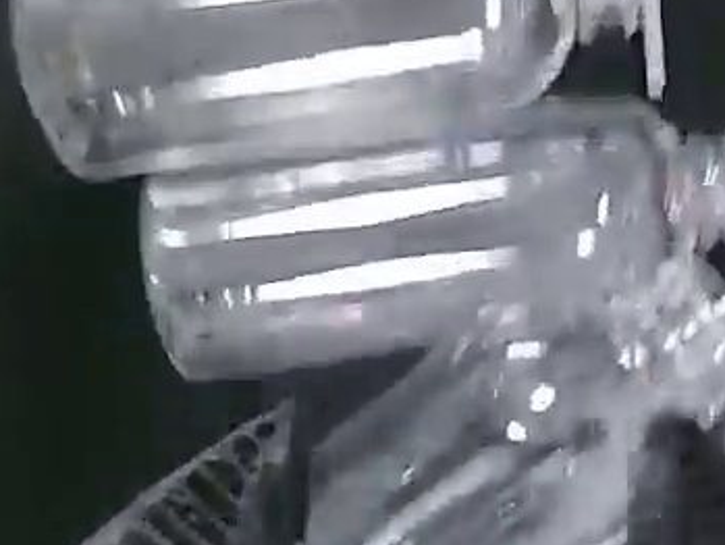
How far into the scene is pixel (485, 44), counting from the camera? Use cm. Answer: 17.3
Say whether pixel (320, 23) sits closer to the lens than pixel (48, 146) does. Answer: yes
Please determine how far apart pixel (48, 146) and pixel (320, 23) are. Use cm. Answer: 6.8
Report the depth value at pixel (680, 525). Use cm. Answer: 10.7
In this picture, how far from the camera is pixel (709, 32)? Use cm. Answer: 18.8
